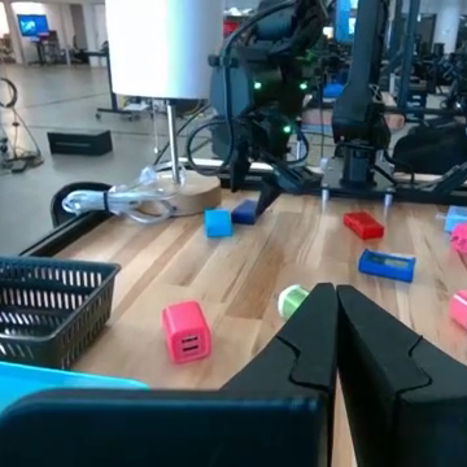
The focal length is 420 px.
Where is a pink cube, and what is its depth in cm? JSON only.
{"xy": [183, 319], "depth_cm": 34.7}
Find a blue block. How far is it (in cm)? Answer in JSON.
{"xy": [218, 215], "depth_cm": 58.9}
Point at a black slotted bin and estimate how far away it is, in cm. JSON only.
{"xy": [16, 310], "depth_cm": 39.8}
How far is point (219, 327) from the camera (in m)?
0.393
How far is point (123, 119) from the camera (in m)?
4.549
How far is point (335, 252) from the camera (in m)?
0.544
